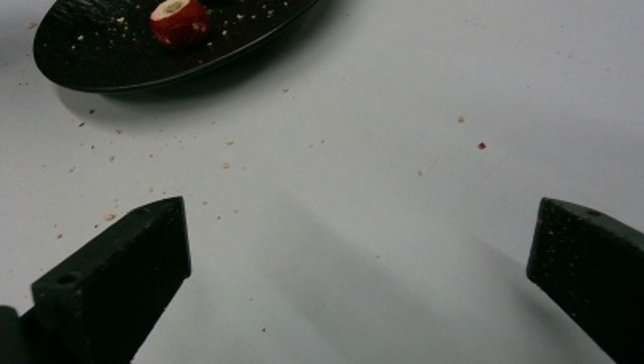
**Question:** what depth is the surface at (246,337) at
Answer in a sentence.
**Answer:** The range from the camera to the surface at (246,337) is 11.4 centimetres.

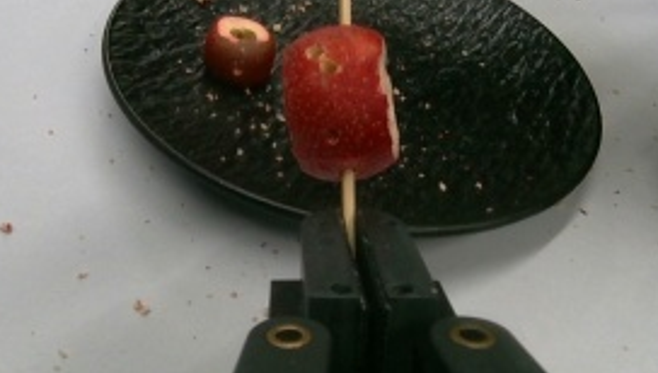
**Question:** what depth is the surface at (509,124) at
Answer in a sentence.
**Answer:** The range from the camera to the surface at (509,124) is 22.9 centimetres.

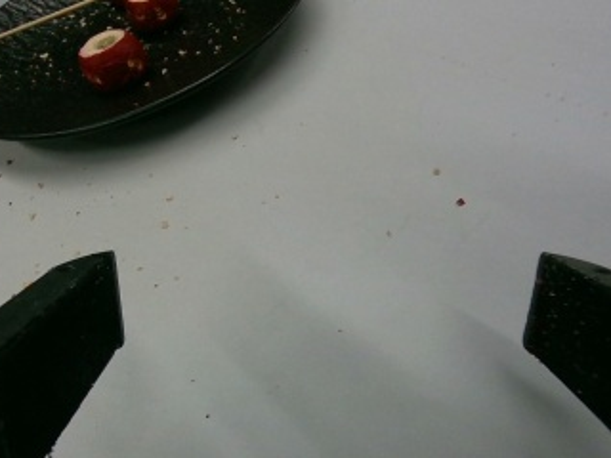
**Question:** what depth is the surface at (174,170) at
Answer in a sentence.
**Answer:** The range from the camera to the surface at (174,170) is 17.3 centimetres.

